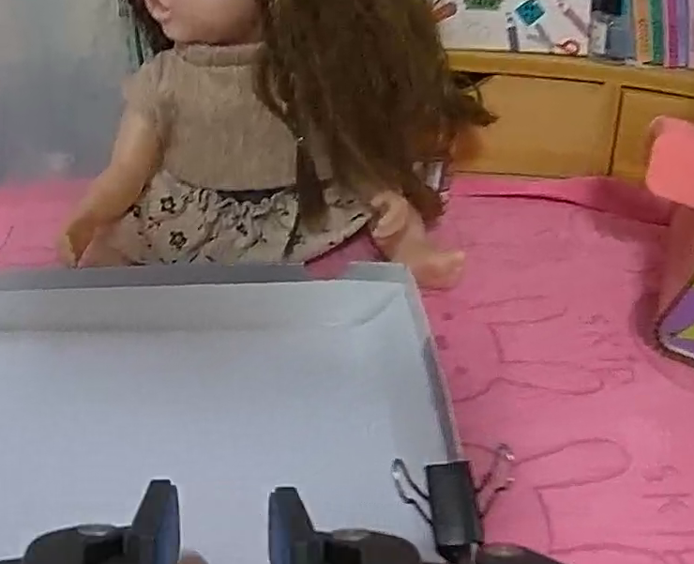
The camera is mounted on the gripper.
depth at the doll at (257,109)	35.1 cm.
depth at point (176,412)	27.9 cm.
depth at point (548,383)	30.9 cm.
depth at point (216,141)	35.8 cm.
